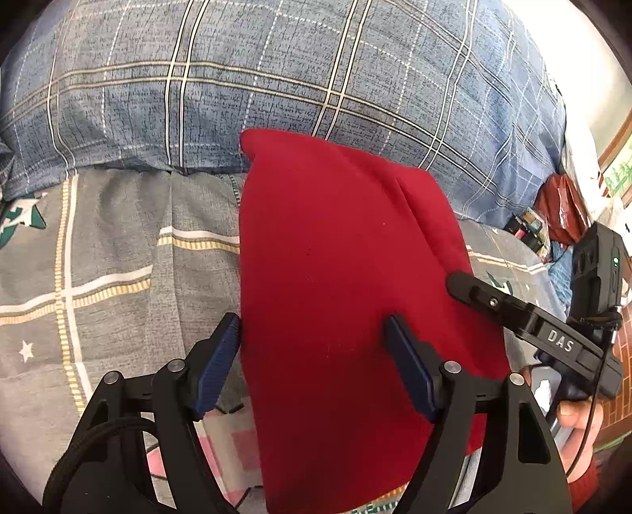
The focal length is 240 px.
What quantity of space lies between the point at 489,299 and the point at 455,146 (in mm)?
261

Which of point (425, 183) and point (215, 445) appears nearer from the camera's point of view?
point (215, 445)

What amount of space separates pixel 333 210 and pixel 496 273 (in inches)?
12.35

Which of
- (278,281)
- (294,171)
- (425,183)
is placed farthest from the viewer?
(425,183)

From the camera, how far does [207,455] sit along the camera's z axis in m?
0.09

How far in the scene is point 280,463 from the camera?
0.08 m

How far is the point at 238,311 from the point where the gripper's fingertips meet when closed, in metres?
0.05

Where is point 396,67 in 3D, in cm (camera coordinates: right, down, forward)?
(9.2, -21.0, 19.3)

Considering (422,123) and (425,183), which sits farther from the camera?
(422,123)

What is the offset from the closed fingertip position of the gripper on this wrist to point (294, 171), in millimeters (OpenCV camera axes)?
(-11, -89, 14)

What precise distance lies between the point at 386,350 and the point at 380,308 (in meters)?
0.02

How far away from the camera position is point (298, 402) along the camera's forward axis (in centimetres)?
9.3

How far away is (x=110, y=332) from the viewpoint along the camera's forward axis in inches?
4.18

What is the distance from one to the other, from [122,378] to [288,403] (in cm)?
7.0

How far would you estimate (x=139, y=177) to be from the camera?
7.29 inches

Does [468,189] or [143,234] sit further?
[468,189]

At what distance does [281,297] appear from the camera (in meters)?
0.11

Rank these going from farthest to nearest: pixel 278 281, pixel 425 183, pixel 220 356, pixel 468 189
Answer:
pixel 468 189
pixel 425 183
pixel 278 281
pixel 220 356

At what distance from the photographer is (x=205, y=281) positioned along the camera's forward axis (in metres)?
0.15

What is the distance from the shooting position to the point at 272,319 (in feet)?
0.36

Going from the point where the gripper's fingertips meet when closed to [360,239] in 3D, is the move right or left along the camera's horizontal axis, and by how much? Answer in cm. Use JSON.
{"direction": "right", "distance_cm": 2.6}

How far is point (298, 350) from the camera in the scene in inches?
4.06

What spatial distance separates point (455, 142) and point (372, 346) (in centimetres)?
31.6

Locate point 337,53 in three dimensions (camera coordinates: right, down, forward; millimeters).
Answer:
(25, -198, 173)

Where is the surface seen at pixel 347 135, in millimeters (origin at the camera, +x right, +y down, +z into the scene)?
(38, -134, 237)

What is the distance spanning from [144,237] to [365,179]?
0.17m

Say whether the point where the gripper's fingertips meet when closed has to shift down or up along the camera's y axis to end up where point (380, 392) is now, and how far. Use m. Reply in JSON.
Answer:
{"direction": "down", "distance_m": 0.026}
